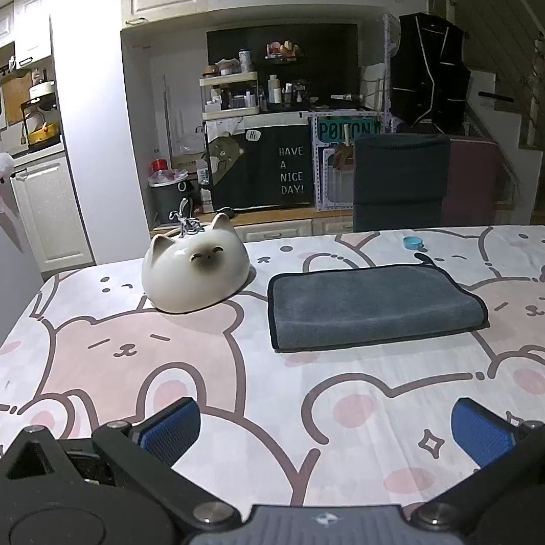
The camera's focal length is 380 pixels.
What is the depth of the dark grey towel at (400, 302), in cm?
54.3
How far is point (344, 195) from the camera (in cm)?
222.6
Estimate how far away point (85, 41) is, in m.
1.364
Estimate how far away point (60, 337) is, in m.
0.509
